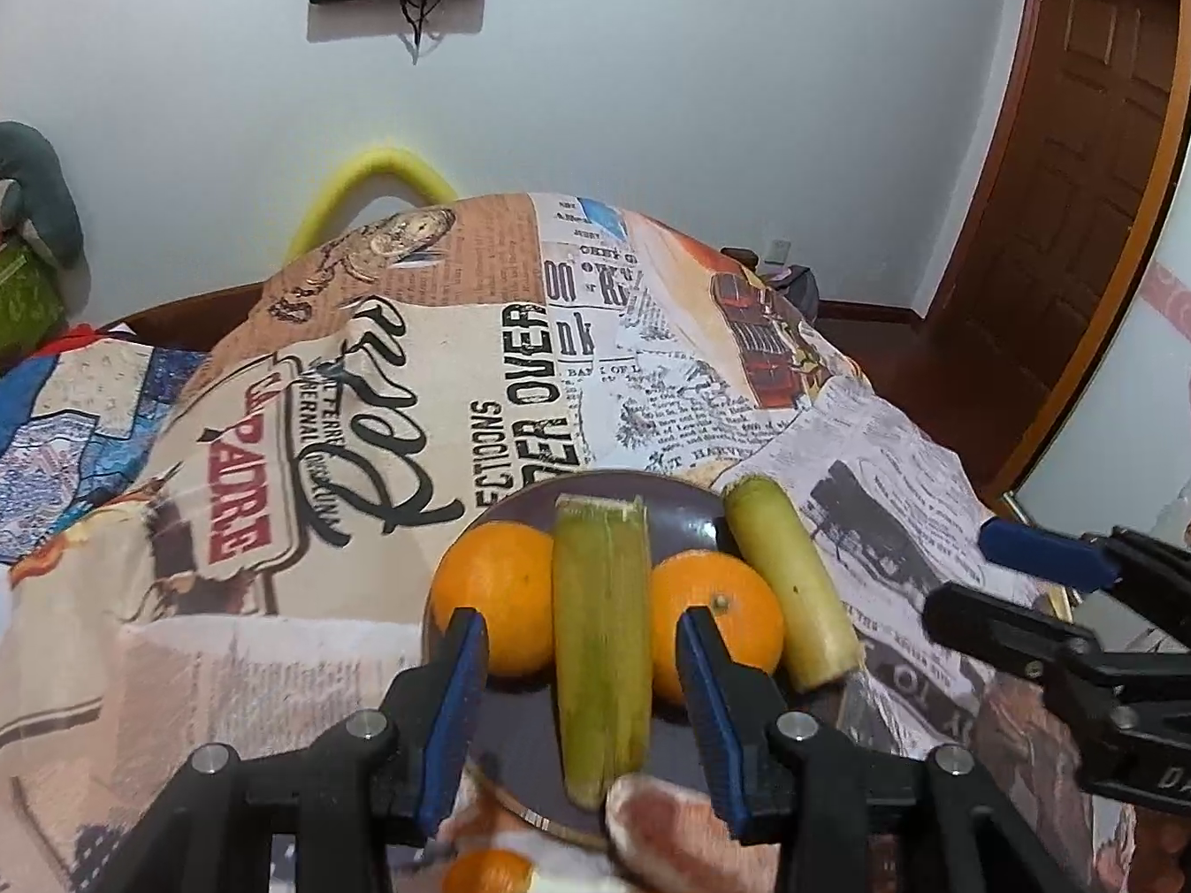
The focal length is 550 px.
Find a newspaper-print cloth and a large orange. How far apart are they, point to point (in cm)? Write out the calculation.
Newspaper-print cloth: at (443, 359), depth ≈ 42.5 cm
Large orange: at (497, 570), depth ≈ 20.1 cm
Gap across the image ≈ 15.8 cm
Depth gap = 42.5 − 20.1 = 22.4 cm
Distance = √(gap across the image² + depth gap²) = √(15.8² + 22.4²) = 27.4 cm
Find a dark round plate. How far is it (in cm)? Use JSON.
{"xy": [517, 730], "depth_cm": 20.3}
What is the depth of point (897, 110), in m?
1.301
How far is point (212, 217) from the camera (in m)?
1.012
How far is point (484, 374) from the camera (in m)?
0.424
